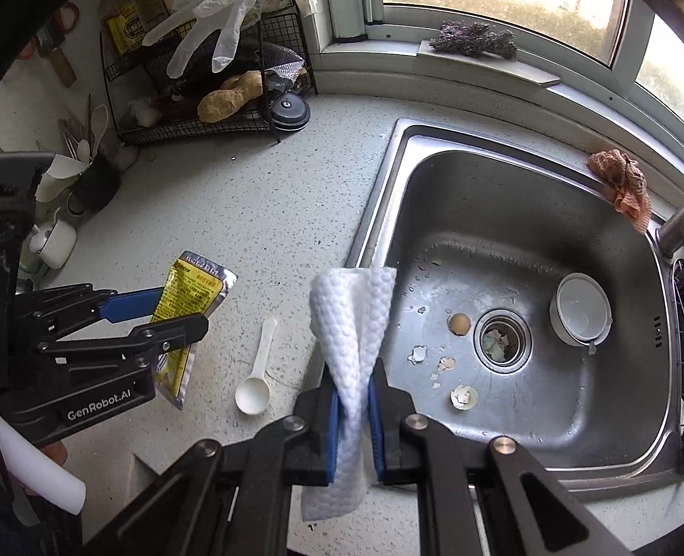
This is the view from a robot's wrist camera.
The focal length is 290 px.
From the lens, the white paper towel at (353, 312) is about 10.2 cm away.
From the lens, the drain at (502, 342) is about 38.2 cm away.
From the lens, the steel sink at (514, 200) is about 34.0 cm away.
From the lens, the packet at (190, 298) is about 16.4 cm away.
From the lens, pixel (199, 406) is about 20.2 cm away.
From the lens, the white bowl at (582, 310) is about 32.0 cm away.
